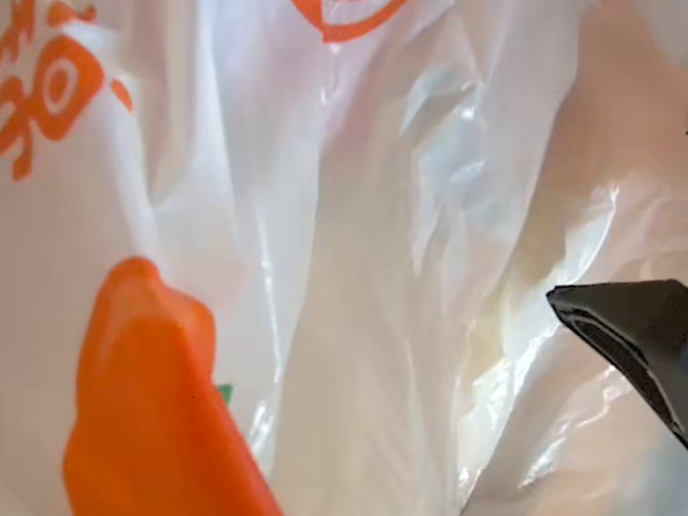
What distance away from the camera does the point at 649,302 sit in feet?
0.68

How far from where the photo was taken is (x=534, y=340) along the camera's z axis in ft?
1.00

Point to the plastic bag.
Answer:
(315, 393)

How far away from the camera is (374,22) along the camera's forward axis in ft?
0.51

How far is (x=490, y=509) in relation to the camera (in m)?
0.29
